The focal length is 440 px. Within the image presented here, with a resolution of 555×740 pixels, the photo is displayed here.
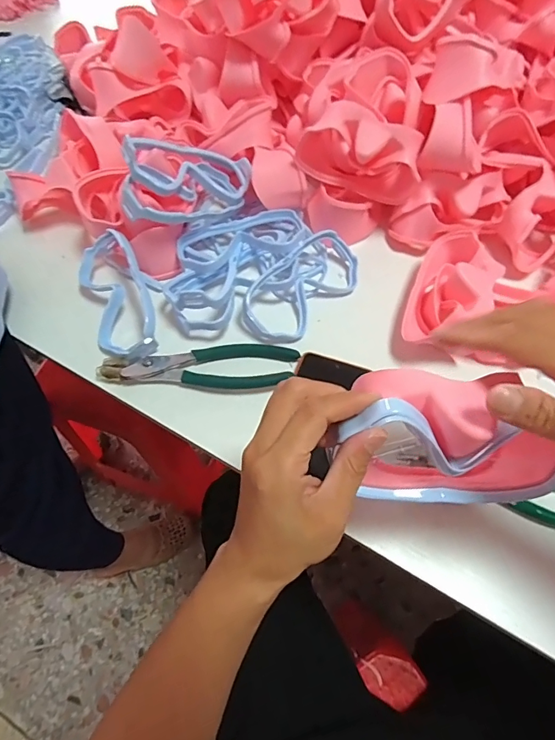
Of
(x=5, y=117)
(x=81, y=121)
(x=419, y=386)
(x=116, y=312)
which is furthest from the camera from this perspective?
(x=5, y=117)

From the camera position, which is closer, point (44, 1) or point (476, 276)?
point (476, 276)

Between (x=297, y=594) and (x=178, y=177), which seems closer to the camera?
(x=178, y=177)

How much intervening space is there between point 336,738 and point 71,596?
805 millimetres

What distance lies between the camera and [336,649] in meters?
0.565

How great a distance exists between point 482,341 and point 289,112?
53.6 cm

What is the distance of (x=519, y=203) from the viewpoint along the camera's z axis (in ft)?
1.609

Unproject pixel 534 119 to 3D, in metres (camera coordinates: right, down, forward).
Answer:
(0.295, -0.288, 0.500)

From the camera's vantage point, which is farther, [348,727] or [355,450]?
[348,727]

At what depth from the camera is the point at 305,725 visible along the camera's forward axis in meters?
0.509

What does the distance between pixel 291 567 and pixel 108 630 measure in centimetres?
102.5

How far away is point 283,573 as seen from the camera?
0.811 ft

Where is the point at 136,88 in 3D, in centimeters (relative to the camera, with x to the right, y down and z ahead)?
(-18.9, -37.6, 58.1)

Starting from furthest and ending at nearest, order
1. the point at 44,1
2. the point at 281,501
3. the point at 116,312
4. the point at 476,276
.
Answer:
the point at 44,1 > the point at 116,312 > the point at 476,276 > the point at 281,501

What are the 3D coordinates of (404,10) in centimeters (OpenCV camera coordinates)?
(15.6, -44.0, 53.3)

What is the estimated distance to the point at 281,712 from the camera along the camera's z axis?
0.503m

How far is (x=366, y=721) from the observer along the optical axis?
53.1 centimetres

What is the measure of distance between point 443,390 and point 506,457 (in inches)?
3.77

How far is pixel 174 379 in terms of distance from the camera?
44.5cm

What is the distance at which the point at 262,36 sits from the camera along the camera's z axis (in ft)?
1.702

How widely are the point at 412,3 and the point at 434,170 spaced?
0.757 ft

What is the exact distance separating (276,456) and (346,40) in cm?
61.4

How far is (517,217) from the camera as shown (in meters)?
0.488
